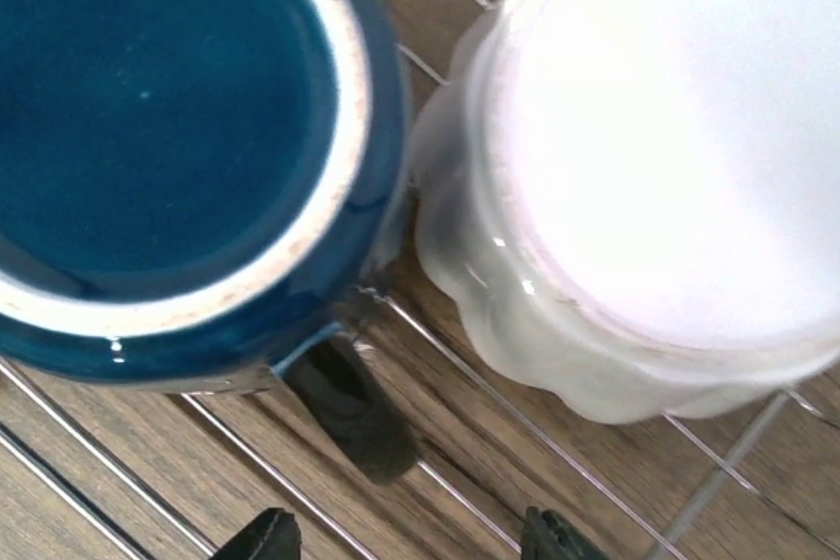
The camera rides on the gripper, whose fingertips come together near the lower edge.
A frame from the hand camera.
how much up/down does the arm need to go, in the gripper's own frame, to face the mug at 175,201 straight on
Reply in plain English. 5.5 cm up.
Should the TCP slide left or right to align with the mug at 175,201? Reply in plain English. Hmm, left.
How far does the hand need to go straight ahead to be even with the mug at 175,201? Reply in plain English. 1.0 cm or so.
